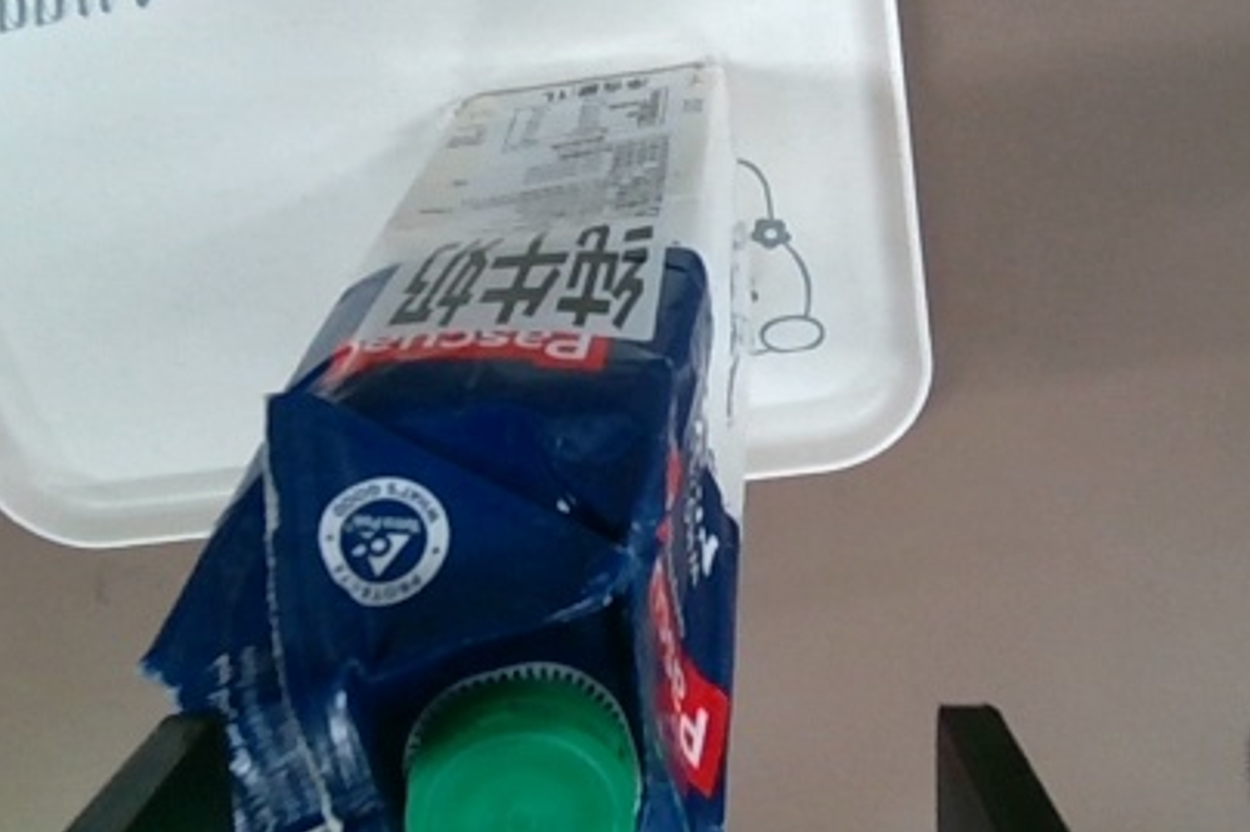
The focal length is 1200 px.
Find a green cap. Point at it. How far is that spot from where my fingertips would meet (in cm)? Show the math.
Where the fingertips would meet: pixel (584, 728), depth ≈ 16.4 cm
Green cap: pixel (512, 796), depth ≈ 15.3 cm
Ahead = object depth − fingertip depth = 15.3 − 16.4 = -1.1 cm
Right of the fingertips ≈ -0.9 cm
Down from the fingertips ≈ 0.5 cm
Total distance = √(ahead² + right² + down²) = √((-1.1)² + (-0.9)² + 0.5²) = 1.5 cm
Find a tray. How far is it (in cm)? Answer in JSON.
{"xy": [286, 13], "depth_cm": 31.8}
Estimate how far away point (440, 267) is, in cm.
21.9
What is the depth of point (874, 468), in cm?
37.6
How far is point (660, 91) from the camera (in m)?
0.302
